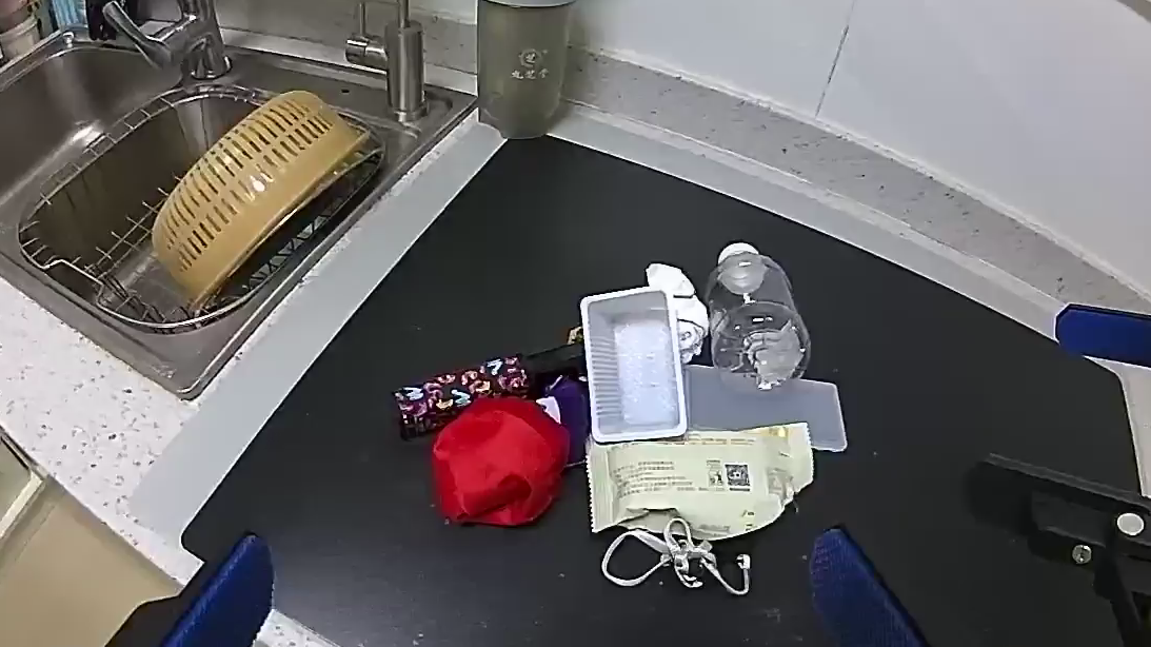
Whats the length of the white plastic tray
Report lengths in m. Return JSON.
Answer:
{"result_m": 0.083}
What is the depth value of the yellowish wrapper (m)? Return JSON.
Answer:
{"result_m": 0.328}
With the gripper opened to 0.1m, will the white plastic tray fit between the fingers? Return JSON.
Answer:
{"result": true}
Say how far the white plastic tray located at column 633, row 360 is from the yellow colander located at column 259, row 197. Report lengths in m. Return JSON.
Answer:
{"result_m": 0.272}
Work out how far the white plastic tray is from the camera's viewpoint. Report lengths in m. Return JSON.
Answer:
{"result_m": 0.361}
